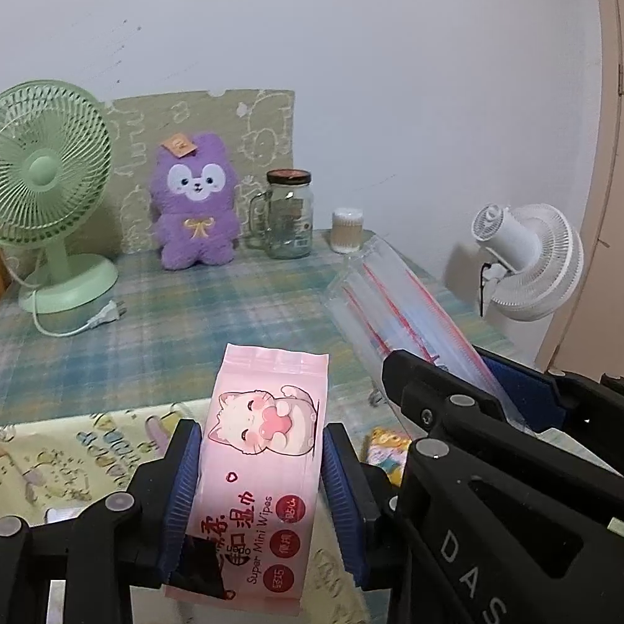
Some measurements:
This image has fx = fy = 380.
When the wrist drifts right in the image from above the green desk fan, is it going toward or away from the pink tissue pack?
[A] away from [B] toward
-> B
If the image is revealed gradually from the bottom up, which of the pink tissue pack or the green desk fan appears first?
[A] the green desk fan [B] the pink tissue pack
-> B
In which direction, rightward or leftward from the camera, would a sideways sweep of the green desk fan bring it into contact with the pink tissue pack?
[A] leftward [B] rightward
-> B
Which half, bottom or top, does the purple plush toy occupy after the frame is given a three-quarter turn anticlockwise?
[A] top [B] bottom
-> A
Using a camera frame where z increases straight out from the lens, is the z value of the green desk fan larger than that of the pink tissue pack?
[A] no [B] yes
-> B
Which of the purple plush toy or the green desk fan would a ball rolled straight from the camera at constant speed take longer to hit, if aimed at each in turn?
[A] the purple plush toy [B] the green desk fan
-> A
